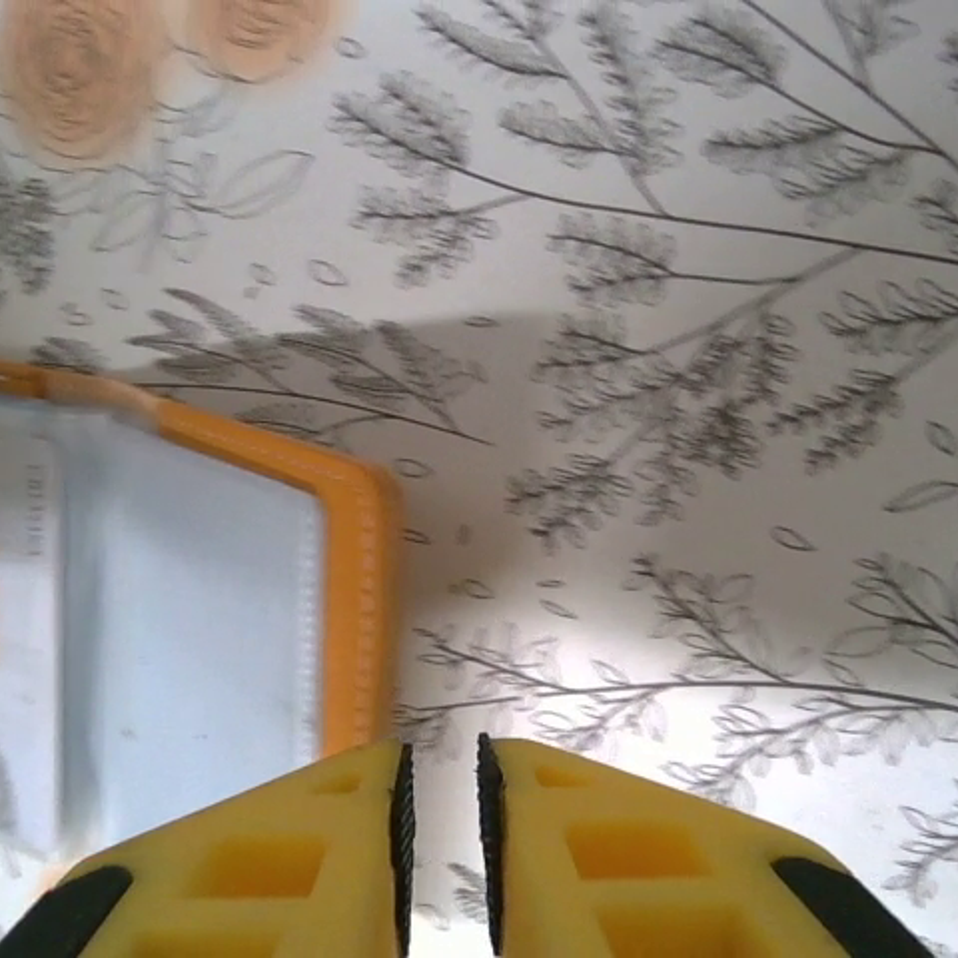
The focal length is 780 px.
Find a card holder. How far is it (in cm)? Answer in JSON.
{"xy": [122, 603], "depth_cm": 14.6}
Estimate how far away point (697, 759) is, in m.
0.12
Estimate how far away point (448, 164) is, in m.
0.13
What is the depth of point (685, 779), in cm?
12.5
